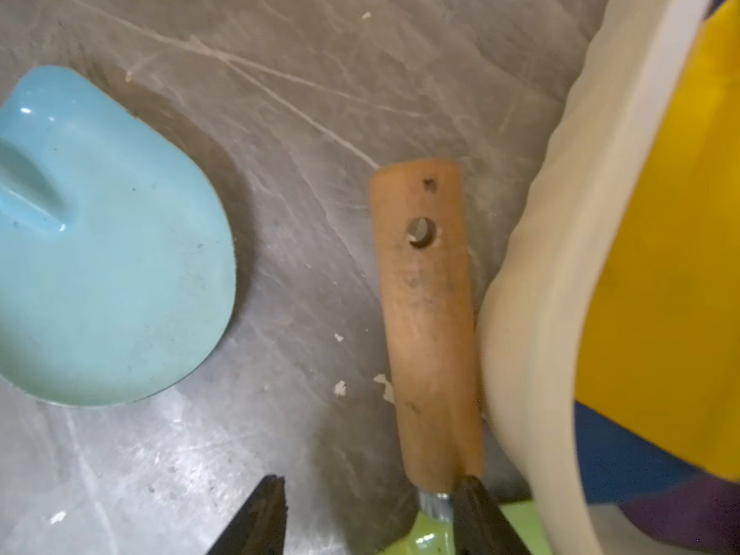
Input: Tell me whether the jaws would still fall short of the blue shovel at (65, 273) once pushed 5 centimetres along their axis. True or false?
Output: false
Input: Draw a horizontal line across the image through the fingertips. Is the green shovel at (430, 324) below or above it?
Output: above
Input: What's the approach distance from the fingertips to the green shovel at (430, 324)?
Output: roughly 1.4 centimetres
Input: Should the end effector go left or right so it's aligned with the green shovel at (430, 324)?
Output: right
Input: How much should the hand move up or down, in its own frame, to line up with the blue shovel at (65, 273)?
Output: 4.1 centimetres up
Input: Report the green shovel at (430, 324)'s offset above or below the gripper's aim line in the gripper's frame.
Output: 4.0 centimetres up
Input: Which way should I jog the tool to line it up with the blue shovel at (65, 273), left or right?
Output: left
